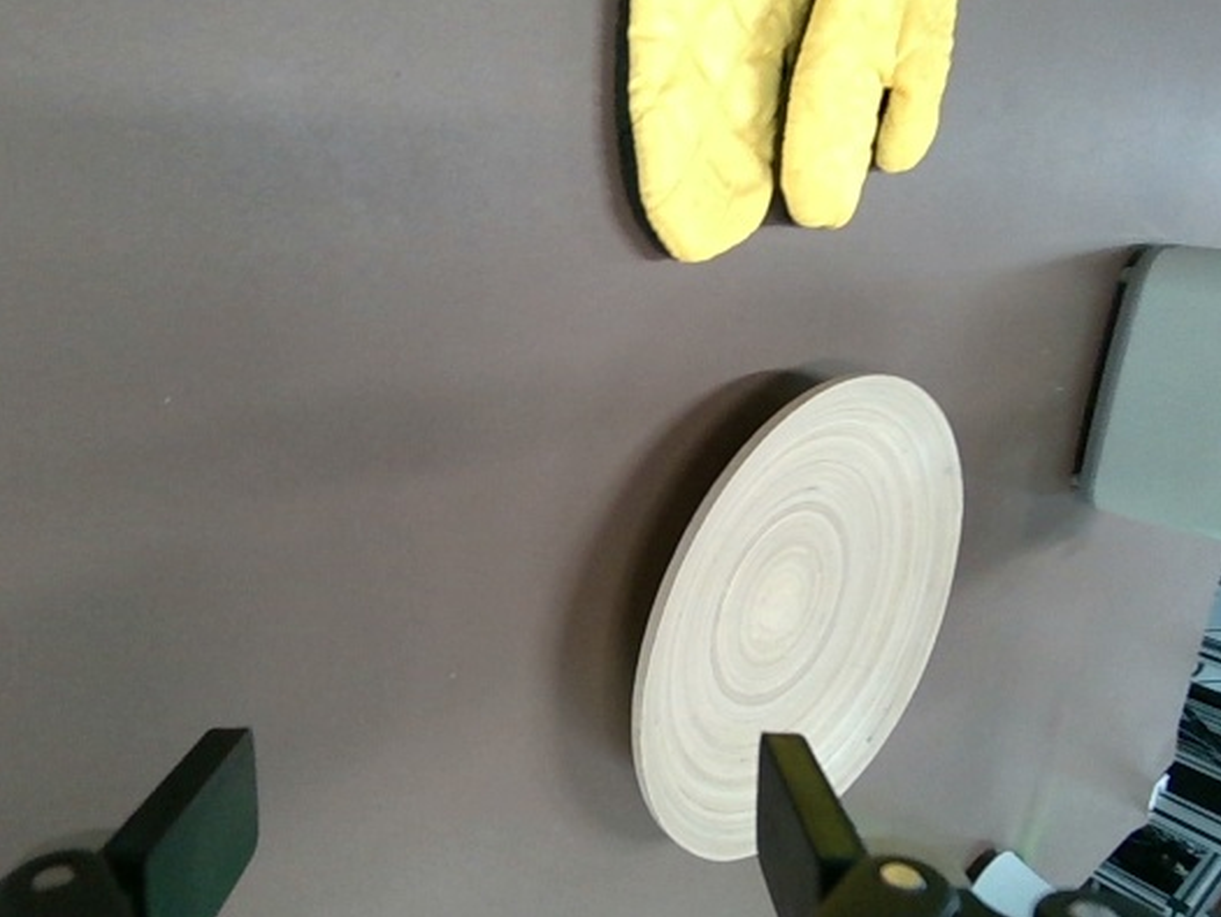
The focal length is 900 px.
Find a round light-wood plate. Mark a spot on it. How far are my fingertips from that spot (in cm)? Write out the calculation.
Where the fingertips would meet: at (505, 789), depth ≈ 16.4 cm
Round light-wood plate: at (795, 623), depth ≈ 56.0 cm
Forward = object depth - fingertip depth = 56.0 - 16.4 = 39.6 cm
Right of the fingertips ≈ 15.5 cm
Down from the fingertips ≈ 4.6 cm
Total distance = √(forward² + right² + down²) = √(39.6² + 15.5² + 4.6²) = 42.8 cm
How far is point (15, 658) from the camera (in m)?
0.285
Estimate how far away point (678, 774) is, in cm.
49.1
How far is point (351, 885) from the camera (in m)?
0.401
